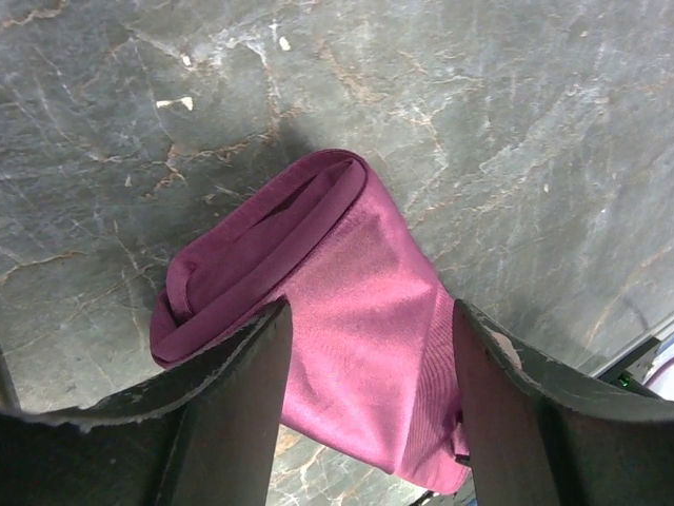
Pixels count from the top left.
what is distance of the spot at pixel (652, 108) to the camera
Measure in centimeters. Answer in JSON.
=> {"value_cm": 25.8}
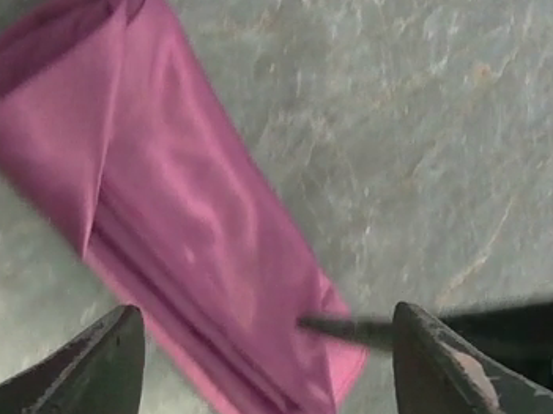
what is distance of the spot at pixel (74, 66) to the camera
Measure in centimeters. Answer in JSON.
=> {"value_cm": 21.0}
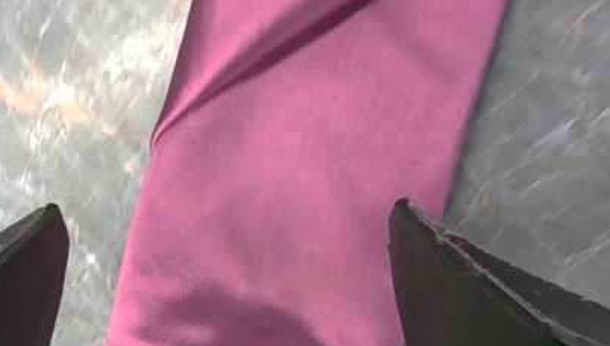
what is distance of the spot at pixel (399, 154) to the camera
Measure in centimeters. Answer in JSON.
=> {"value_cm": 19.5}
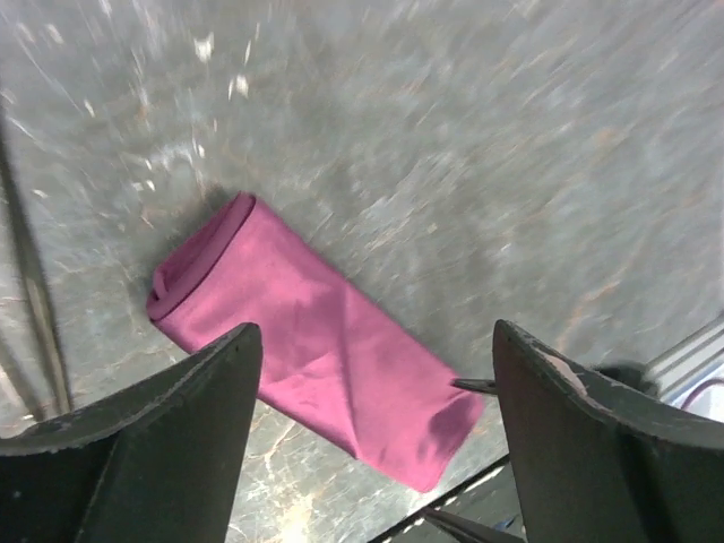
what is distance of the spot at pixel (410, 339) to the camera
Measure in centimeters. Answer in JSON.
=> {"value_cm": 34.0}
